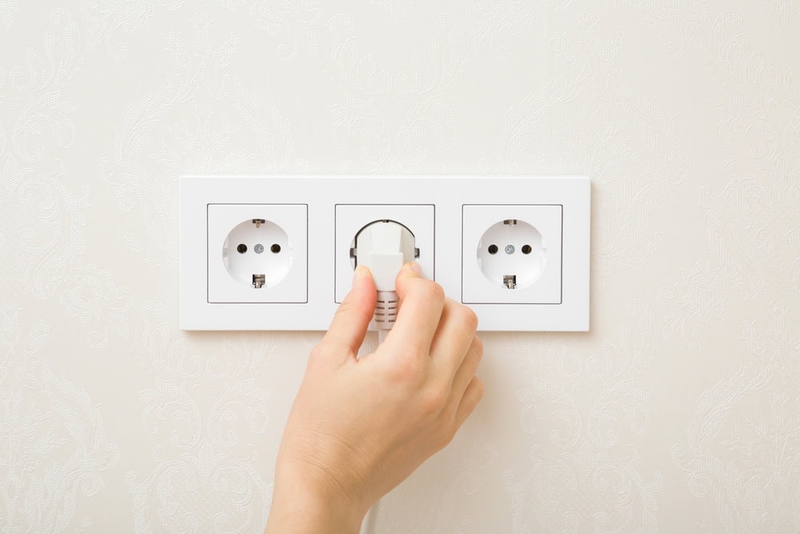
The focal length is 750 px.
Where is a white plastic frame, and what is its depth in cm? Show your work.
Position in the image: (375, 195)
Edges: (180, 243), (586, 243)
Apparent size = 586 - 180 = 406 px
Physical size: about 22.4 cm
Depth = focal length * physical size / apparent size = 750 * 22.4 / 406 = 41.4 cm
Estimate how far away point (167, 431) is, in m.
0.427
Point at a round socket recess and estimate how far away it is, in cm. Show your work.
Position in the image: (258, 254)
Edges: (230, 231), (286, 276)
Apparent size = sqrt((286 - 230)^2 + (276 - 231)^2) = 72 px
Physical size: about 4.0 cm
Depth = focal length * physical size / apparent size = 750 * 4.0 / 72 = 41.7 cm
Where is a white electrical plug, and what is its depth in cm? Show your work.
Position in the image: (384, 262)
Edges: (384, 219), (386, 330)
Apparent size = sqrt((386 - 384)^2 + (330 - 219)^2) = 111 px
Physical size: about 5.9 cm
Depth = focal length * physical size / apparent size = 750 * 5.9 / 111 = 39.9 cm
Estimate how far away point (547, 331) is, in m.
0.419
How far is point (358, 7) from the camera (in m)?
0.413
